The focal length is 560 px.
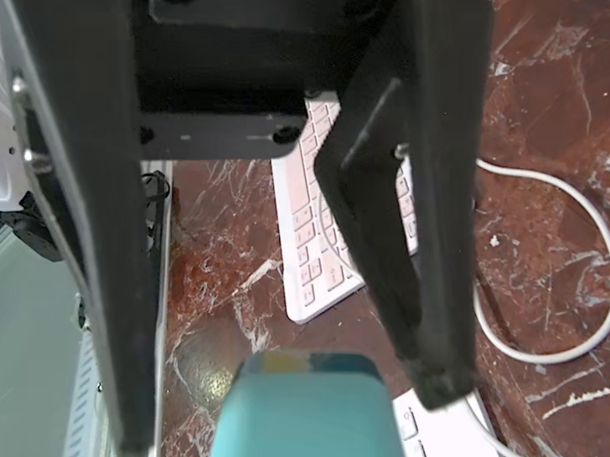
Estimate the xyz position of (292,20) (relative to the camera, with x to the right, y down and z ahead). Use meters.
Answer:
(-0.003, -0.043, 0.121)

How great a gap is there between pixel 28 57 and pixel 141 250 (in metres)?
0.03

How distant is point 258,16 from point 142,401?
0.07m

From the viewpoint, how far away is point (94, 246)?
88mm

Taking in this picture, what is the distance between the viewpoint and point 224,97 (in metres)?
0.15

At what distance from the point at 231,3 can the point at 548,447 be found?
9.35 inches

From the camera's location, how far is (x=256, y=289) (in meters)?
0.45

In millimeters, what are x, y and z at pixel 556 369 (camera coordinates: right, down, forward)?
(119, 61, 276)

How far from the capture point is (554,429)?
0.874 ft

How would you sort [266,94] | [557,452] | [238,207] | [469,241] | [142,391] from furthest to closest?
1. [238,207]
2. [557,452]
3. [266,94]
4. [469,241]
5. [142,391]

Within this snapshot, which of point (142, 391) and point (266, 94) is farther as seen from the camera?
point (266, 94)

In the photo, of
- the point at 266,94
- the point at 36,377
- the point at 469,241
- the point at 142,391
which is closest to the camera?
the point at 142,391

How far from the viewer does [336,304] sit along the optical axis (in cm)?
38.9

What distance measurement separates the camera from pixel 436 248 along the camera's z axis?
11.0cm

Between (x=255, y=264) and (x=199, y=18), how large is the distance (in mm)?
361

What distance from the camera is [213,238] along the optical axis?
0.53 metres

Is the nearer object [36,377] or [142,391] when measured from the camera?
[142,391]

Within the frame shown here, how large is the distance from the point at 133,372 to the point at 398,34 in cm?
8.4

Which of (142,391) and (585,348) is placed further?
(585,348)

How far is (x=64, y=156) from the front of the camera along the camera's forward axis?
88 millimetres

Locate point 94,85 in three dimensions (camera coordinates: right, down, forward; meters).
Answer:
(-0.034, -0.022, 0.090)

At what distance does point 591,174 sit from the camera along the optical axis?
0.999 ft
